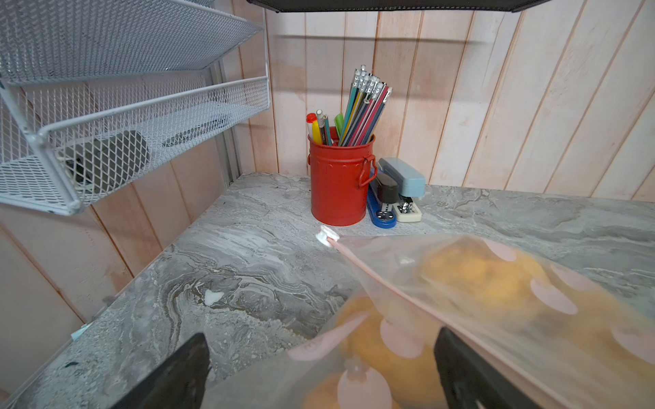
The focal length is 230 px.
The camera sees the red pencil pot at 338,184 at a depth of 31.0 cm.
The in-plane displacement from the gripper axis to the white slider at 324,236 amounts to 0.5 cm to the right and 9.0 cm down.
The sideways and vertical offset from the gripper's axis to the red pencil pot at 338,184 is 2.2 cm to the right and 2.4 cm down.
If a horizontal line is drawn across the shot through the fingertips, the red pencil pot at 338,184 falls above it.
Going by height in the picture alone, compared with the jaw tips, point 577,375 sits lower.
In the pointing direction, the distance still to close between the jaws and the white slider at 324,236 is 21.1 cm.
